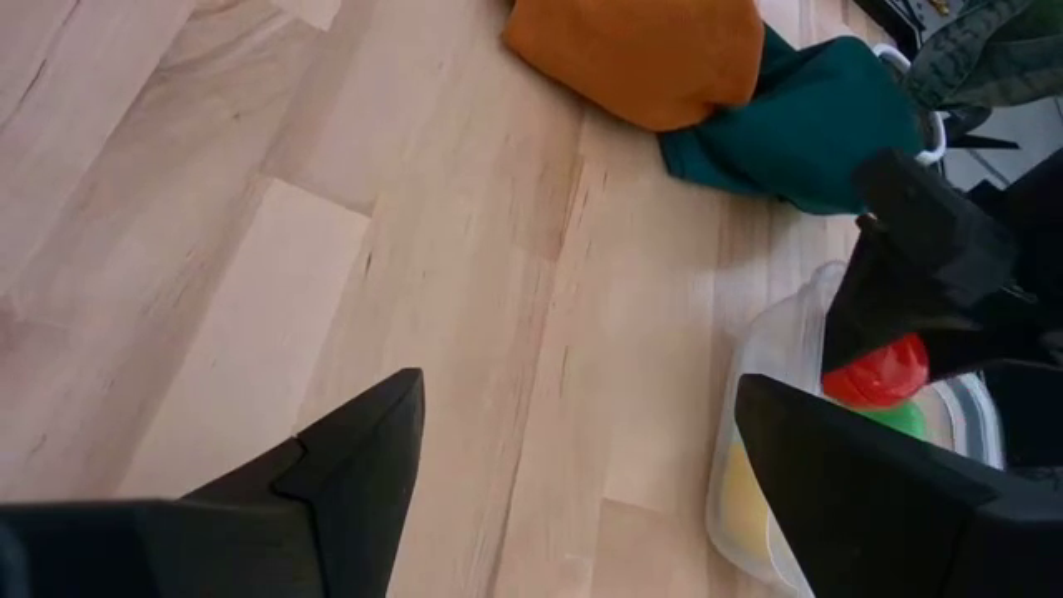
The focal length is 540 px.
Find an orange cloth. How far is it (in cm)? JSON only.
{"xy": [658, 57], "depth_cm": 29.0}
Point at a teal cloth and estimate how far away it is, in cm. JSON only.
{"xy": [784, 147], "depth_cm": 33.4}
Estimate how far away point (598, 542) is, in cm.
24.4
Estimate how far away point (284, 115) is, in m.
0.227
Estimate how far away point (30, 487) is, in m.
0.156
